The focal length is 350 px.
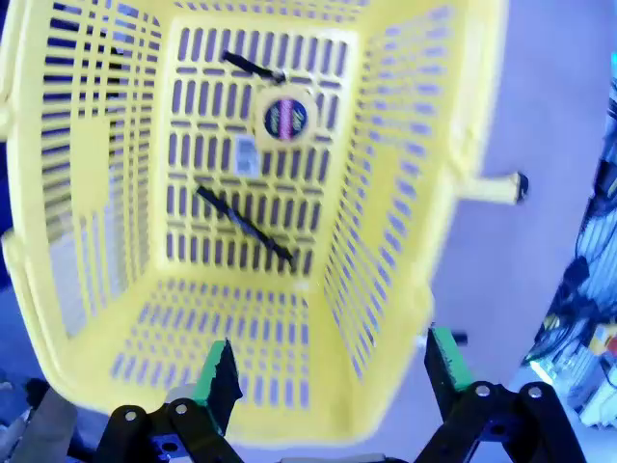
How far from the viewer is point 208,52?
289 mm

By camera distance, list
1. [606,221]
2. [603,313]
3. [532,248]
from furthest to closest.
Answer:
[603,313], [606,221], [532,248]

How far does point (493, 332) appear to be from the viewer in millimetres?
445

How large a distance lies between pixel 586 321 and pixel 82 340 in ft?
3.010

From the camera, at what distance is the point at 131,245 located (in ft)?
1.020

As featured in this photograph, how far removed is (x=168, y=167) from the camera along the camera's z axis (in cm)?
33.1

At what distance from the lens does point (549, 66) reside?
0.302 meters

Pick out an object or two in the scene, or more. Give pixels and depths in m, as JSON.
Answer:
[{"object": "tape measure", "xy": [284, 118], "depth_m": 0.296}, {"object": "basket", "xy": [86, 183], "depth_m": 0.222}, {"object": "black pen", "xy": [244, 224], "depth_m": 0.347}]

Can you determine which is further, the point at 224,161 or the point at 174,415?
the point at 224,161

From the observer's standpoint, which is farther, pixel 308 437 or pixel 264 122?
pixel 264 122

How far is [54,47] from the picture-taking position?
5.73 inches

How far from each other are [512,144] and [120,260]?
432mm

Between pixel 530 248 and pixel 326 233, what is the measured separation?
273 millimetres

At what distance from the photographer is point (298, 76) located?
303mm

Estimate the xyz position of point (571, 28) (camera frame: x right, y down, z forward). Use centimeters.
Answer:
(32.0, -27.2, 27.9)

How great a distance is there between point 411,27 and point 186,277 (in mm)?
326

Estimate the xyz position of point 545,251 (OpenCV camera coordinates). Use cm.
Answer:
(31.4, 0.5, 39.8)

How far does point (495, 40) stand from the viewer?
0.416 ft
